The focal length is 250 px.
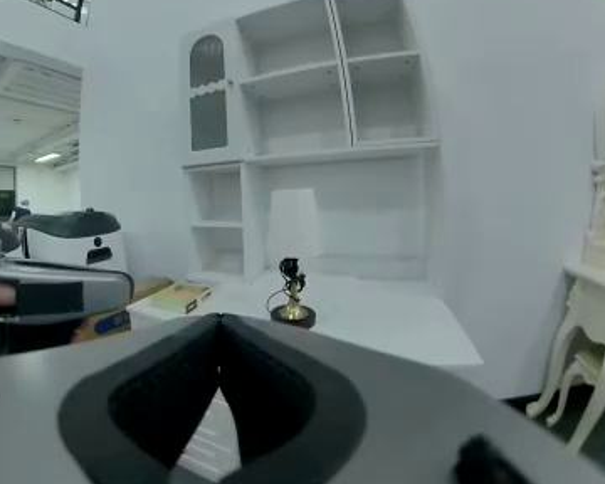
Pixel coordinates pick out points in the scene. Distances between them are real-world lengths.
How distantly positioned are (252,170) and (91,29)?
218.1 centimetres

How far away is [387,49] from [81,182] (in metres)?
2.284

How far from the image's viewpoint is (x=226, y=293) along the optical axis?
0.948 meters

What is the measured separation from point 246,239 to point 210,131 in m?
0.473

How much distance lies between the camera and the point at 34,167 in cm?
327.0

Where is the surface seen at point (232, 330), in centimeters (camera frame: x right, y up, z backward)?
(-2.7, -3.7, -10.2)

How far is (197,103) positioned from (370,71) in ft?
2.395

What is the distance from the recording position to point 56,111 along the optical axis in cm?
218.1

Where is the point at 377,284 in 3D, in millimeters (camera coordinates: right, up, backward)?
(305, -176, -1093)

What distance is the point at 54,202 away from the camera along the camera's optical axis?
3366 millimetres

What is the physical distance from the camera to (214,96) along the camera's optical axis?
35.08 inches

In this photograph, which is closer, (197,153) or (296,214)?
(296,214)

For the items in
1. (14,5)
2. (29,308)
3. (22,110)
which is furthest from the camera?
(22,110)

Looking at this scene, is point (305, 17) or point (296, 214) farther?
point (305, 17)

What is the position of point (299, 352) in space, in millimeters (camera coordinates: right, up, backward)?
(0, -35, -84)

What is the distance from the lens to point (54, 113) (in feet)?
7.213

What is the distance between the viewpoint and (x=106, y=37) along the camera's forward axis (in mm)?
1174

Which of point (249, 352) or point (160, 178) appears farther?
point (160, 178)

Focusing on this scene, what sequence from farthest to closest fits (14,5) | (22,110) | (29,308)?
(22,110) > (14,5) > (29,308)

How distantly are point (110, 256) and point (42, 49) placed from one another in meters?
1.875

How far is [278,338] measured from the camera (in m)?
0.095

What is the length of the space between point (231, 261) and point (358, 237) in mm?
634

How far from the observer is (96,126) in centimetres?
134.4
